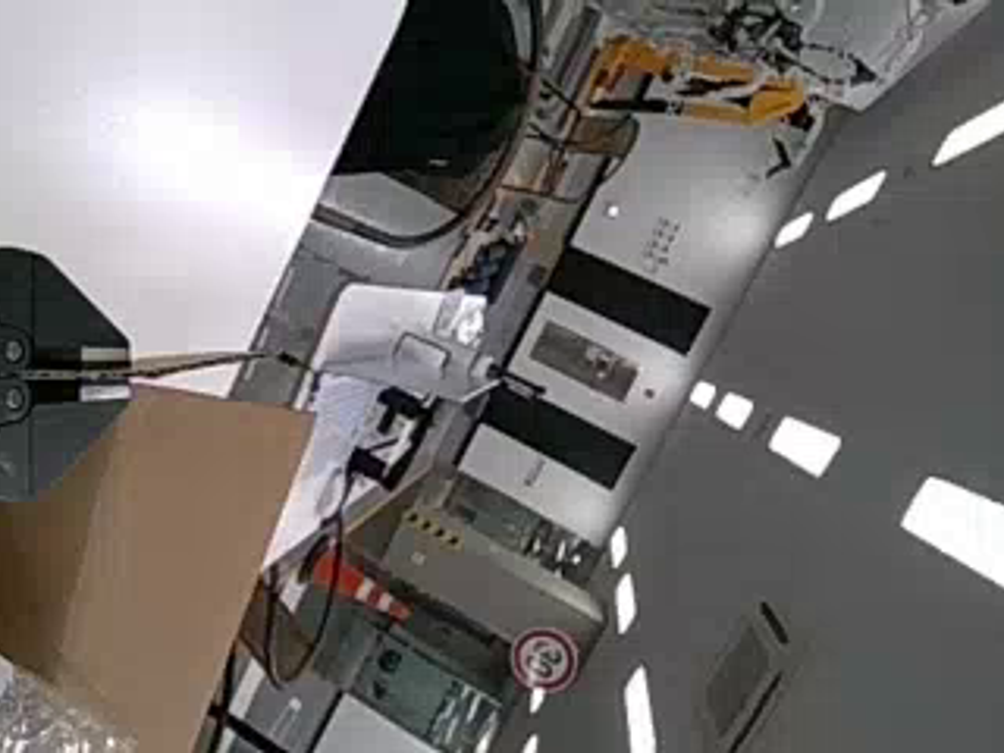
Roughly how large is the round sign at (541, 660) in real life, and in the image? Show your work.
Physical span ≈ 45.5 cm
Opposite edges: (512, 660), (578, 660)
Span in pixels = 578 - 512 = 66 px
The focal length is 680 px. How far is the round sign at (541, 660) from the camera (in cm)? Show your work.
Depth = focal length · physical span / span in pixels = 680 · 45.5 / 66 = 468.8 cm
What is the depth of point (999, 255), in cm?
358.7
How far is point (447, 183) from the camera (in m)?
1.314
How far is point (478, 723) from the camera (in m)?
11.976
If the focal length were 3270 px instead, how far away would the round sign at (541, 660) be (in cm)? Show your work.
Depth = focal length · physical span / span in pixels = 3270 · 45.5 / 66 = 2254.3 cm
